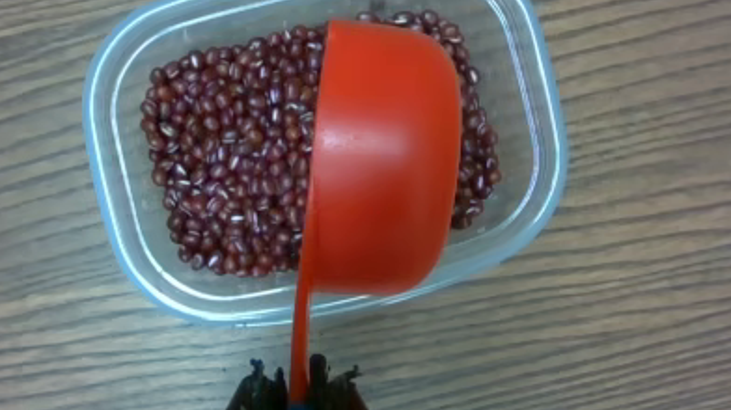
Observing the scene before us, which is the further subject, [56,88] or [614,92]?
[614,92]

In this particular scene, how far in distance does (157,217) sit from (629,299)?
217mm

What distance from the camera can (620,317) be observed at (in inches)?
11.52

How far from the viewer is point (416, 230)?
11.8 centimetres

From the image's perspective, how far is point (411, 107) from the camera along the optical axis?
0.115 meters

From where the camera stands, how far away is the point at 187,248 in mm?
219

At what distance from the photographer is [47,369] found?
0.265 m

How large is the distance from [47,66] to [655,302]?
302 millimetres

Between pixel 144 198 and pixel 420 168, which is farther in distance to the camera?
pixel 144 198

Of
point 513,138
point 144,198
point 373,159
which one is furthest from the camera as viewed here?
point 513,138

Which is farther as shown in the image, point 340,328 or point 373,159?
point 340,328

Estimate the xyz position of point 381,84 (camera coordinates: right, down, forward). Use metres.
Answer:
(0.003, -0.023, 0.115)

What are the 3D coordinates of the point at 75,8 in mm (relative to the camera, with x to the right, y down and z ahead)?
(-133, -90, 263)

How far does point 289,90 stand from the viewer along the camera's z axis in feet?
0.745

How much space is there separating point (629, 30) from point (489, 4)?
0.366ft

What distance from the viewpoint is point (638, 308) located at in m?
0.293

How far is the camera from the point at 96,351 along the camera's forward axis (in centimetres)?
26.7

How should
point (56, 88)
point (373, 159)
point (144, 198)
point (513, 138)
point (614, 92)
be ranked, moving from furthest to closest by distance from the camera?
point (614, 92)
point (56, 88)
point (513, 138)
point (144, 198)
point (373, 159)

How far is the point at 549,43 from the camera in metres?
0.286

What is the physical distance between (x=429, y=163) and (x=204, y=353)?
0.636 feet

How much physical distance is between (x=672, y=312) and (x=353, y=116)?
9.57 inches

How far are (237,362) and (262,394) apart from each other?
8.02 inches

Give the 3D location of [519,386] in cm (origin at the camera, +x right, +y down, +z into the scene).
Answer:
(7.0, 8.4, 28.8)
